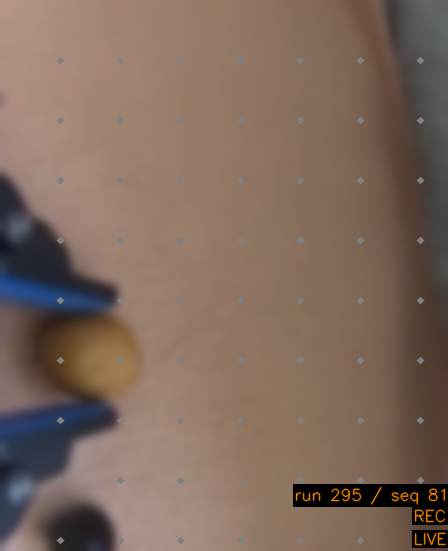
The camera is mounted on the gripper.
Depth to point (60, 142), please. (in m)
0.128 m
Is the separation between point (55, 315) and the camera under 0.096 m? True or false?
false
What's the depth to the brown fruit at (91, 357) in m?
0.114 m
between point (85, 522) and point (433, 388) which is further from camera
point (433, 388)
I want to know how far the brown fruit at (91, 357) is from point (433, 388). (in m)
0.158 m
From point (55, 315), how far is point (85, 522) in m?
0.066 m
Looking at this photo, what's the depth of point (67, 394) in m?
0.118 m
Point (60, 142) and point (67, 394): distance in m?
0.078 m
